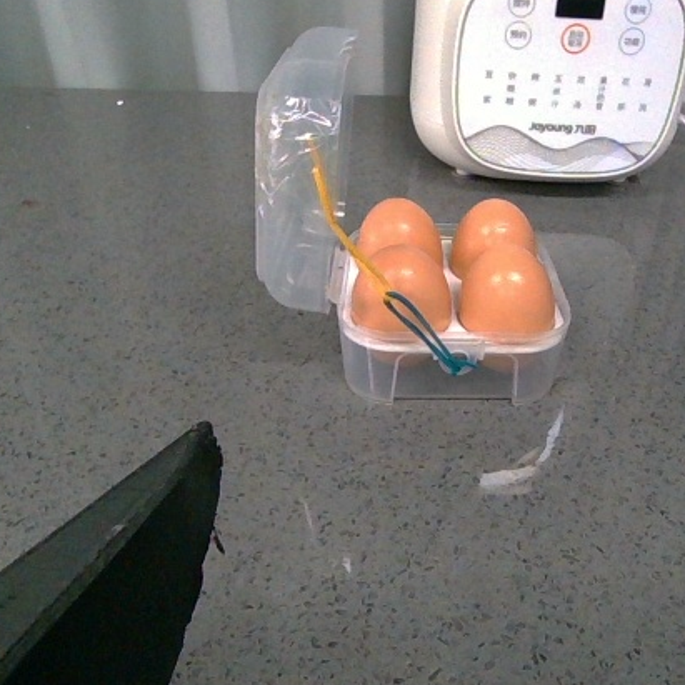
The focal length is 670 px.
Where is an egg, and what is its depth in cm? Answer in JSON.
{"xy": [495, 222], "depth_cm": 31.6}
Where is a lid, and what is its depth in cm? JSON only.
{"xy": [304, 107], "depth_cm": 22.5}
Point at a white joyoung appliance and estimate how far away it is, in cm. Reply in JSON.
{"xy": [555, 24], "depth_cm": 42.2}
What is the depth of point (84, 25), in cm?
67.1
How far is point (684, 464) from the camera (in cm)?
26.8
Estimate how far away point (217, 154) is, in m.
0.55
